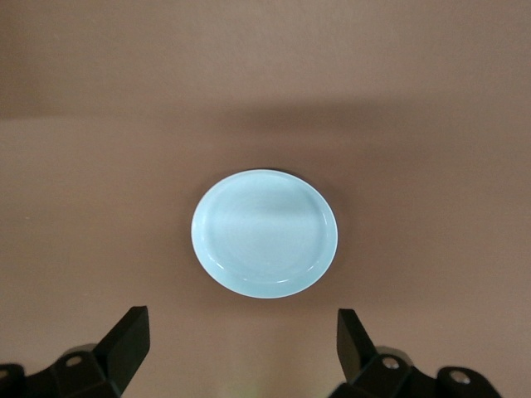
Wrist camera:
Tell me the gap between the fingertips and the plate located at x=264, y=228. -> 25.6 cm
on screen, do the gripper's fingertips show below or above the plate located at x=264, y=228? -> below
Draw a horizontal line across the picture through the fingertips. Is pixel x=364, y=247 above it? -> yes
